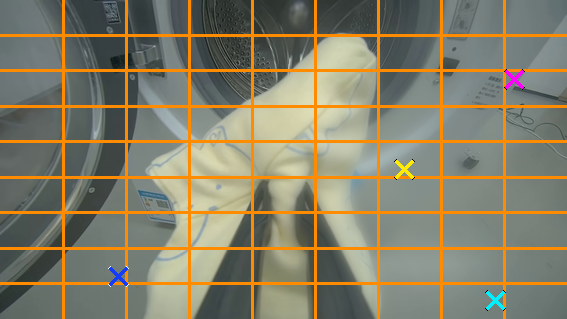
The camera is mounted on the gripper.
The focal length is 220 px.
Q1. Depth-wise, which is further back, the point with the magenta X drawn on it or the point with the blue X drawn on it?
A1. The point with the blue X drawn on it

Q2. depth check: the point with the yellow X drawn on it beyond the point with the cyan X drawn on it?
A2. No

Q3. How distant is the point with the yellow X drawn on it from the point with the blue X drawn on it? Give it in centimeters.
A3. 58.5 cm

